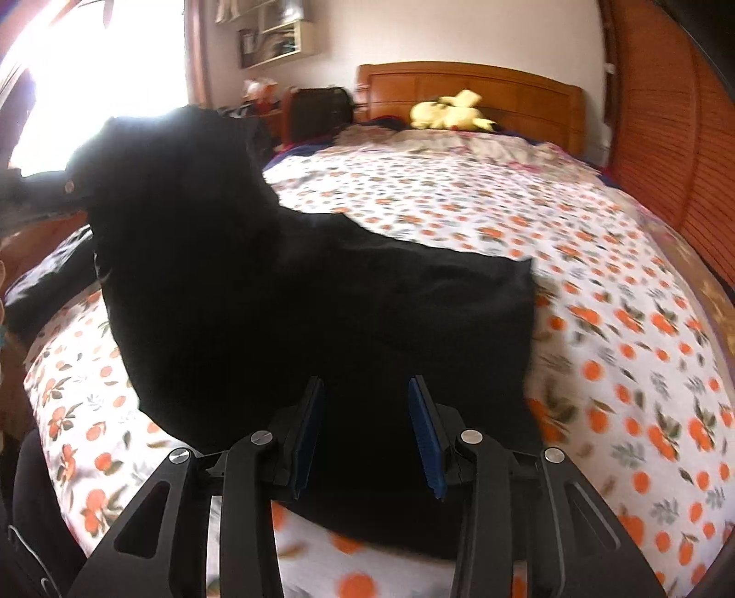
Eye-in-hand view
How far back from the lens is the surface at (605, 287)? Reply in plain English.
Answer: It's roughly 29.7 cm from the lens.
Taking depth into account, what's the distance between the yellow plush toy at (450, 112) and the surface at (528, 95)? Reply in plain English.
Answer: Somewhere around 55.7 cm.
